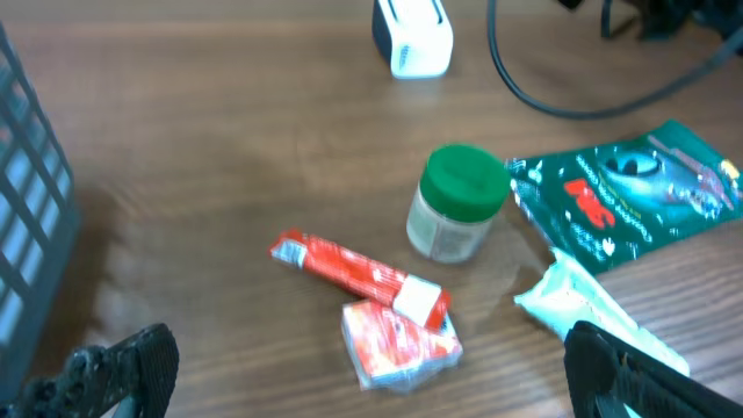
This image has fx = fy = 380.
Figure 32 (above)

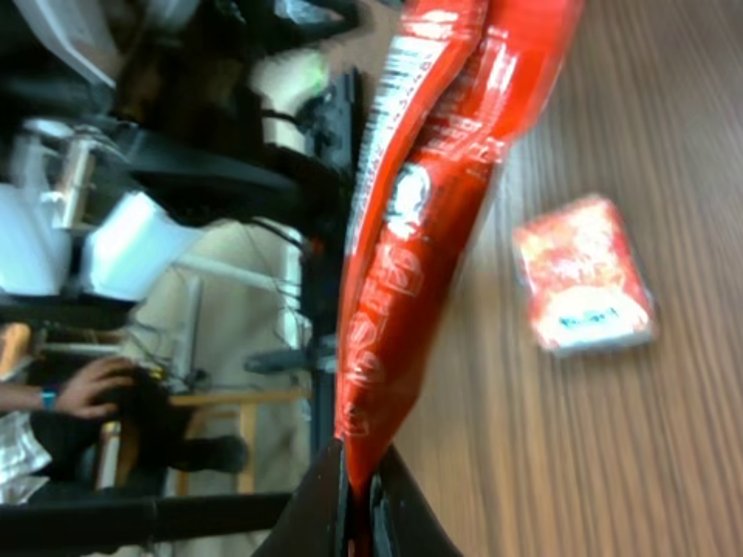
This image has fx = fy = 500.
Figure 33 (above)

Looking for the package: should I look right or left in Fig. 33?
right

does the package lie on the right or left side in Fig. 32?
right

